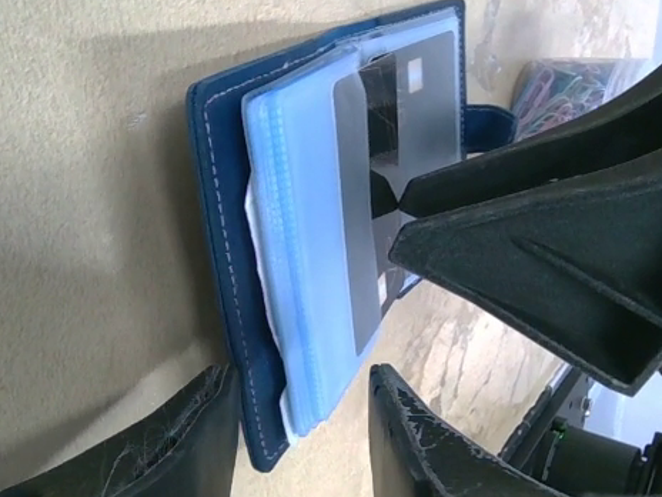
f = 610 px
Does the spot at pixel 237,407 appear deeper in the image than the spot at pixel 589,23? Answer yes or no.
No
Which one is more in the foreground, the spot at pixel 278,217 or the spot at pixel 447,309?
The spot at pixel 278,217
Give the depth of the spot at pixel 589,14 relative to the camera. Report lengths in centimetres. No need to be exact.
~38 cm
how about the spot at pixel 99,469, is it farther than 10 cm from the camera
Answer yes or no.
No
